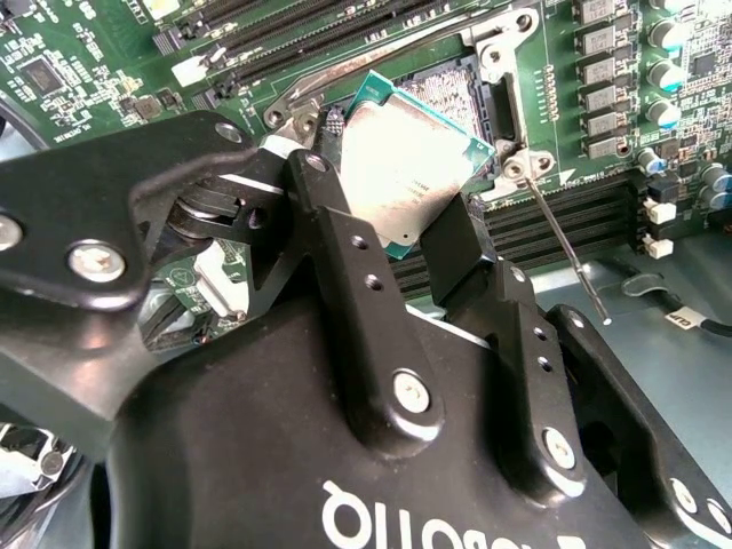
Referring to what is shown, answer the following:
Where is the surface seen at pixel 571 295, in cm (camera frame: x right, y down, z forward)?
(10.0, 1.1, 21.7)

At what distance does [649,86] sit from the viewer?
165 millimetres

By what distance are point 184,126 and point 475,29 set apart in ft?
0.342

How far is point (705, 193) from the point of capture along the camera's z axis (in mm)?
191

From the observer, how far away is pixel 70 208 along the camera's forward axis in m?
0.067

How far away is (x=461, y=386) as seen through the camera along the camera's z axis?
8.5 cm

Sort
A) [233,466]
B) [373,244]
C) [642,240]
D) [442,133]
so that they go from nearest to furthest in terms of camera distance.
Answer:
[233,466] < [373,244] < [442,133] < [642,240]

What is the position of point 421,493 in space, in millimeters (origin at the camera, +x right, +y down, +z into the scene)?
(8, 31, 64)

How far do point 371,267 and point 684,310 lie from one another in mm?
165

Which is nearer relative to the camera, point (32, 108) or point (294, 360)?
point (294, 360)

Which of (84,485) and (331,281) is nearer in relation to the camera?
(331,281)

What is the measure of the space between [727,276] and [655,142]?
0.067 m

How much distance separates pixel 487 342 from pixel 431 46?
106mm

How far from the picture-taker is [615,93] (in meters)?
0.164

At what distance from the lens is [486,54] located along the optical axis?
152mm

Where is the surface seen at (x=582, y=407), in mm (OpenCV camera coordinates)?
(55, 34, 113)

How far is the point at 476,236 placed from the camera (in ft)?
0.454

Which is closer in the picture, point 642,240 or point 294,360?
point 294,360

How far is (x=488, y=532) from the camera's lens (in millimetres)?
65

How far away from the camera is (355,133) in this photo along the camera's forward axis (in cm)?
13.9

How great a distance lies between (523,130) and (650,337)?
10.2cm

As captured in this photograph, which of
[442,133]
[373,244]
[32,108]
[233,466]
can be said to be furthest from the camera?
[32,108]

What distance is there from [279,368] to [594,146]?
0.158m
